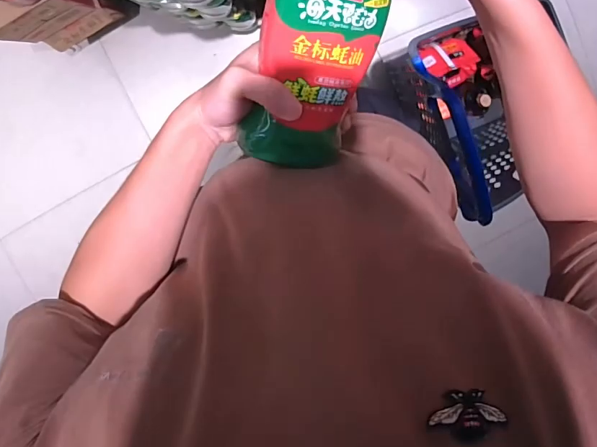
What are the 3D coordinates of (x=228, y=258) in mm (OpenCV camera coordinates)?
(-49, 25, 309)

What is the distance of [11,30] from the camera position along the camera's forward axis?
2.985 feet

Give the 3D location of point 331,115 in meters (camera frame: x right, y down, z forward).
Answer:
(0.029, -0.088, 0.359)

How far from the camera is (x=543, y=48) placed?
0.258 metres

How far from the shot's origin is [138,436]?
183 mm

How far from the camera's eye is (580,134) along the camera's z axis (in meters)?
0.274

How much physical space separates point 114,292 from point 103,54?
4.381ft

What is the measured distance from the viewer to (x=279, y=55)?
322mm

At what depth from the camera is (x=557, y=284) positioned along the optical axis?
0.921ft

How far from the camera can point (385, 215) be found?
0.325 meters

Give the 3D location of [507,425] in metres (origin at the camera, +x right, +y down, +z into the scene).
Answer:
(0.091, 0.084, 0.158)

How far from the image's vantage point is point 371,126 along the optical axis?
1.765 feet

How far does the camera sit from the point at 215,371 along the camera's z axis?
0.691 ft
